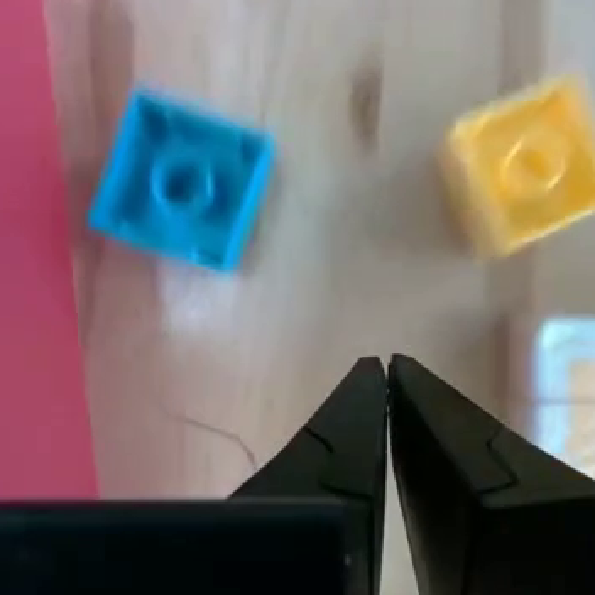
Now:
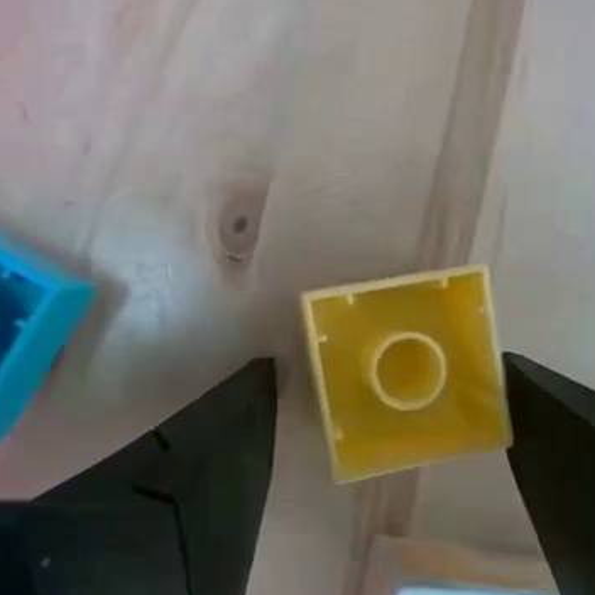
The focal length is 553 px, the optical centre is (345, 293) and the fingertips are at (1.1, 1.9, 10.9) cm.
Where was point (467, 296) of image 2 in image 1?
[567, 99]
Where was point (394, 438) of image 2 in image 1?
[529, 220]
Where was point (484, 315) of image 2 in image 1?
[583, 108]
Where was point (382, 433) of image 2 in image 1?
[519, 219]
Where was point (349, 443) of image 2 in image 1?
[507, 220]
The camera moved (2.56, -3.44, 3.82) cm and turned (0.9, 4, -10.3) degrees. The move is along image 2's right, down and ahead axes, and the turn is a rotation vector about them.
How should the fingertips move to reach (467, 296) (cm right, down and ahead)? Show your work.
In image 1: (567, 99)
Lens distortion: small
Without the rotation = (567, 99) rotated by (-0.9, -4, 10.3) degrees = (552, 152)
Disparity in y = 152 - 296 = -144 px
Pixels from centre = 152 - 293 = -141 px
Depth = (focal length * move down - pixels from centre * move ahead) / disparity = (553 * (-3.44) - (-141) * 3.82) / (-144) = (-1902.32 - (-538.62)) / (-144) = -1363.7 / (-144) = 9.5 cm
Right of the camera = (x - centre x) * depth / focal length = (467 - 345) * 9.5 / 553 = 2.1 cm
Down from the camera = (y - centre y) * depth / focal length = (296 - 293) * 9.5 / 553 = 0.1 cm
Offset = (right, down, depth) - fingertips = (2.1, 0.1, 9.5) - (1.1, 1.9, 10.9) = (1.0, -1.8, -1.4) cm
Would closing now pinch that exact spot? no
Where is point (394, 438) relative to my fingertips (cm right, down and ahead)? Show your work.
In image 1: (529, 220)
Lens distortion: small
Without the rotation = (529, 220) rotated by (-0.9, -4, 10.3) degrees = (496, 260)
Disparity in y = 260 - 438 = -178 px
Pixels from centre = 260 - 293 = -33 px
Depth = (focal length * move down - pixels from centre * move ahead) / disparity = (553 * (-3.44) - (-33) * 3.82) / (-178) = (-1902.32 - (-126.06)) / (-178) = -1776.26 / (-178) = 10.0 cm
Right of the camera = (x - centre x) * depth / focal length = (394 - 345) * 10.0 / 553 = 0.9 cm
Down from the camera = (y - centre y) * depth / focal length = (438 - 293) * 10.0 / 553 = 2.6 cm
Offset = (right, down, depth) - fingertips = (0.9, 2.6, 10.0) - (1.1, 1.9, 10.9) = (-0.2, 0.7, -0.9) cm
Would closing now pinch that exact spot? yes
